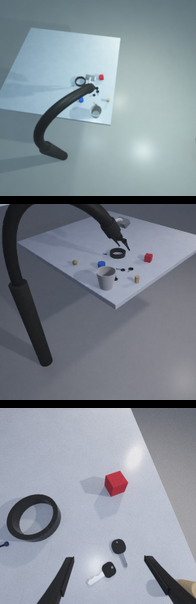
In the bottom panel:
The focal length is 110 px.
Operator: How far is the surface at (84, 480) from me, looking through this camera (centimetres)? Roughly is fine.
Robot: ~29 cm
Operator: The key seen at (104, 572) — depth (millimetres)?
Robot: ~197 mm
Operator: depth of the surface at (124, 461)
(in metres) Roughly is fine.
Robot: ~0.32 m
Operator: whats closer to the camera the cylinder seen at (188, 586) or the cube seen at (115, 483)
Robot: the cylinder
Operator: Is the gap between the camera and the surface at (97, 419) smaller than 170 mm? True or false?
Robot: false
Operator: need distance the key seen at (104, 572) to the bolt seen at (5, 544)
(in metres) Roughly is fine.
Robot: ~0.19 m
